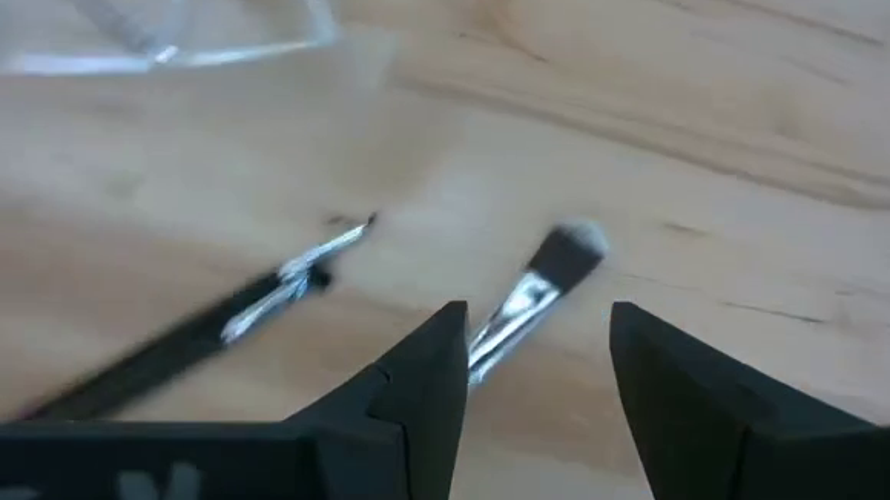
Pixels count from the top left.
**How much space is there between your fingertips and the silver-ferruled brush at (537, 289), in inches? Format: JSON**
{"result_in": 2.5}

